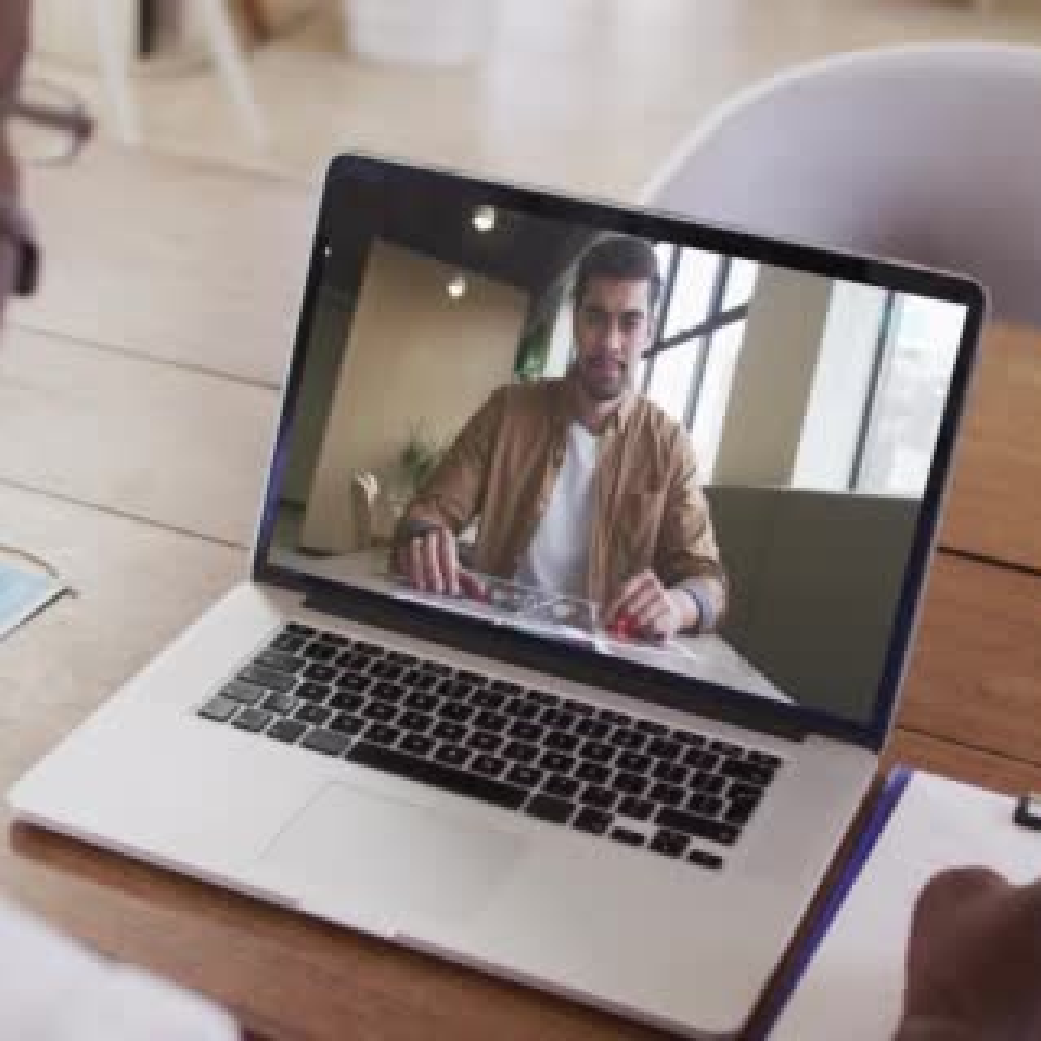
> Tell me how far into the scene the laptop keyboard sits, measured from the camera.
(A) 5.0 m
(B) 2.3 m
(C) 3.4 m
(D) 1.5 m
(D) 1.5 m
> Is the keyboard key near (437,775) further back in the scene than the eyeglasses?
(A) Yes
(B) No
(A) Yes
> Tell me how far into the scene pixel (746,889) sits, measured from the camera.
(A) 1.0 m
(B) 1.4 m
(B) 1.4 m
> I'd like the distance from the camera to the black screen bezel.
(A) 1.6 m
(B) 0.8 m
(A) 1.6 m
